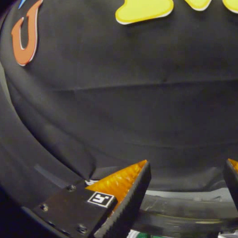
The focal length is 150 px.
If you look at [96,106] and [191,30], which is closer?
[191,30]

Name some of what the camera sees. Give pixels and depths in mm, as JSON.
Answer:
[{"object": "small square marker", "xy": [100, 199], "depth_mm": 89}]

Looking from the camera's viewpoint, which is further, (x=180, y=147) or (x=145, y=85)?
(x=180, y=147)

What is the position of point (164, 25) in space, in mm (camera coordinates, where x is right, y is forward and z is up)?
(67, 221, 211)

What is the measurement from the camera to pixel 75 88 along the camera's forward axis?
46.2 cm

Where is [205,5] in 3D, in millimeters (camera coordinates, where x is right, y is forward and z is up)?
(122, 151, 243)

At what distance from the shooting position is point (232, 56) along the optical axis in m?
0.198

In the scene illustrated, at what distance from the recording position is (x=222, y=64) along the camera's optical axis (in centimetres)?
22.1

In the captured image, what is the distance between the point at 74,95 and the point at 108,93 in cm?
15.2

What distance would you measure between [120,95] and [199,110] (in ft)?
0.724

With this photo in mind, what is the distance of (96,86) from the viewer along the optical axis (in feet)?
1.360

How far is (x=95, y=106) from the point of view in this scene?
0.480 m

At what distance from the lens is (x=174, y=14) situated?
0.640ft

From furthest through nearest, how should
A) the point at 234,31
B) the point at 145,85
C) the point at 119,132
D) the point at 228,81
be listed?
the point at 119,132, the point at 145,85, the point at 228,81, the point at 234,31

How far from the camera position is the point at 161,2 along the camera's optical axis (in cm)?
18.3

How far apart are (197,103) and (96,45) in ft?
1.016

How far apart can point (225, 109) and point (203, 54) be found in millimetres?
177

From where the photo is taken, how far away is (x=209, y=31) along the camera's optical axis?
18.8cm
